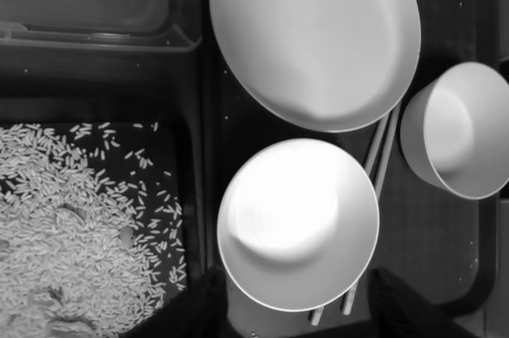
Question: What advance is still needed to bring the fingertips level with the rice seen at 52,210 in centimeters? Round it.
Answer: 10 centimetres

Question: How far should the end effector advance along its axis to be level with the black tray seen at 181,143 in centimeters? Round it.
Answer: 14 centimetres

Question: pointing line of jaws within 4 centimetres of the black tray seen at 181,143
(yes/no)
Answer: no

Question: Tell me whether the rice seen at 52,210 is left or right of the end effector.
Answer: left

